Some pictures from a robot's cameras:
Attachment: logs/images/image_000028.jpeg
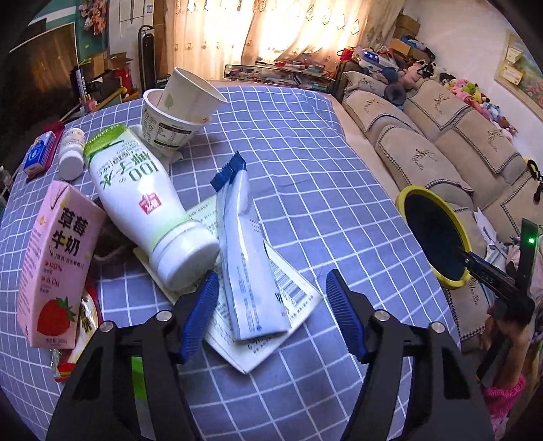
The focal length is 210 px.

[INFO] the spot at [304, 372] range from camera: 0.126 meters
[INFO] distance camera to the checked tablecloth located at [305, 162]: 0.262 meters
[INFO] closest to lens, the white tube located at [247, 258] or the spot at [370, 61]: the white tube located at [247, 258]
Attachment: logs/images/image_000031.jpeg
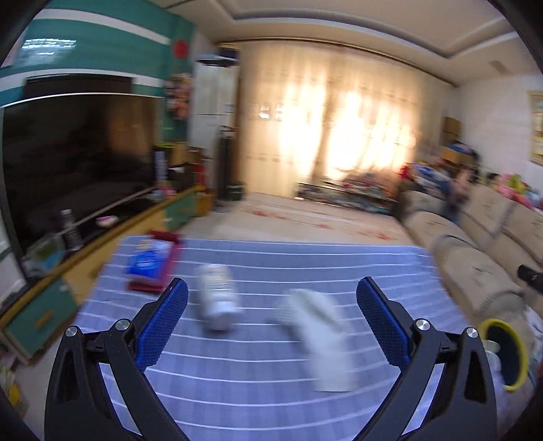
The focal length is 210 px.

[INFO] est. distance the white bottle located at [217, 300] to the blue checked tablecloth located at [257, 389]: 0.110 meters
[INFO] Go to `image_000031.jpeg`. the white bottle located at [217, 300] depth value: 0.219 meters
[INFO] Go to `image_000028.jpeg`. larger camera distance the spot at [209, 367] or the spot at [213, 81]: the spot at [213, 81]
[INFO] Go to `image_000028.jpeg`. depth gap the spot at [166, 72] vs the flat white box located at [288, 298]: 1.682 meters
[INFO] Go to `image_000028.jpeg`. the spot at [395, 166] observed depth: 1.110 meters
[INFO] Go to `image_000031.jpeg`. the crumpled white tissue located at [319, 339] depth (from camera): 0.212 meters
